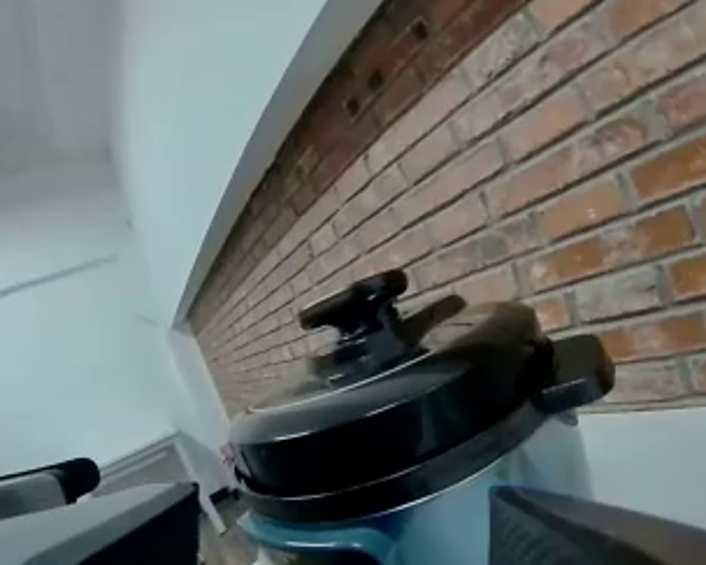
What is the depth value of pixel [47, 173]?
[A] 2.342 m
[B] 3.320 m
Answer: A
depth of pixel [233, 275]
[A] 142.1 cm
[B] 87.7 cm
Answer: A
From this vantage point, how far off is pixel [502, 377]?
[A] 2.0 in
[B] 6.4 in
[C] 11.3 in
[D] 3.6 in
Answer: B
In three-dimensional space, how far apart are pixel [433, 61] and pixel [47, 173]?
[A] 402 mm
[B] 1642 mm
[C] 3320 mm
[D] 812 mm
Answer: C
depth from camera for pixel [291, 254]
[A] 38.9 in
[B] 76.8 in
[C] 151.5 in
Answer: A
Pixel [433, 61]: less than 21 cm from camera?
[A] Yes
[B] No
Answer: B
